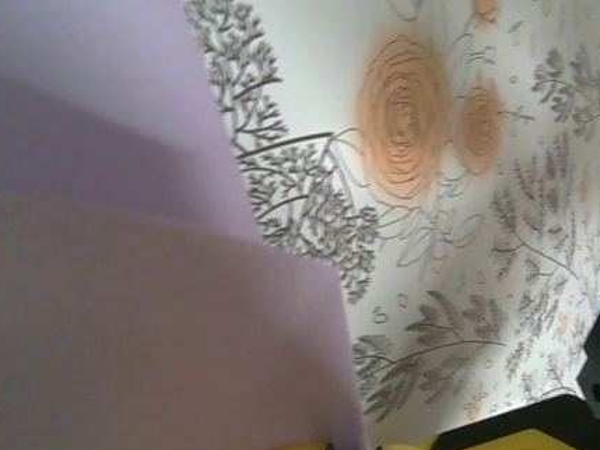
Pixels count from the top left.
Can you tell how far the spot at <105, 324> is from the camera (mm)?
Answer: Somewhere near 80 mm.
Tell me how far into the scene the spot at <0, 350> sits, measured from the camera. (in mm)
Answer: It's 71 mm away.
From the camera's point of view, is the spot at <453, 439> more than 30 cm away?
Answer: Nope
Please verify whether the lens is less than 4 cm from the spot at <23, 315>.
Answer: Nope
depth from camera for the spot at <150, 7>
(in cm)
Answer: Maybe 8.3 cm.
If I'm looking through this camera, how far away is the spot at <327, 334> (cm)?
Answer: Its depth is about 10.8 cm.
